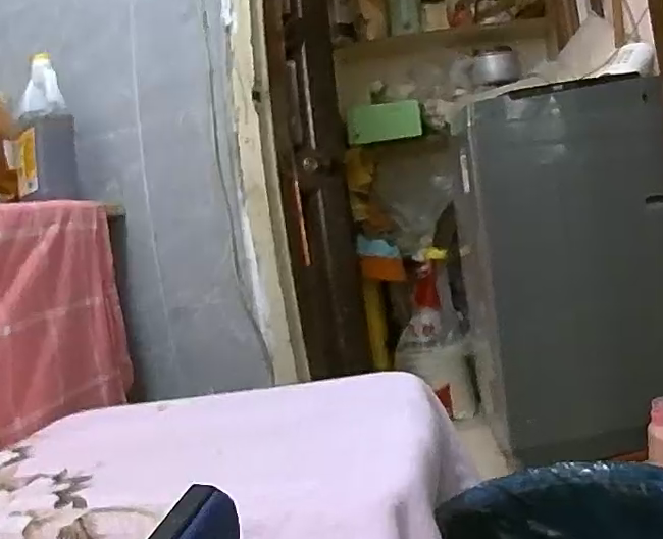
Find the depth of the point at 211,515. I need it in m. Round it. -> 0.10 m
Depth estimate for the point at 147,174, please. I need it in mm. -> 979 mm
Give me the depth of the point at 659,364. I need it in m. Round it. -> 1.21 m
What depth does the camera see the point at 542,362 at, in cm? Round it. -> 126 cm
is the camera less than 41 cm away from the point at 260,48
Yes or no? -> no
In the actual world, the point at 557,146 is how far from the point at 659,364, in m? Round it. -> 0.53 m
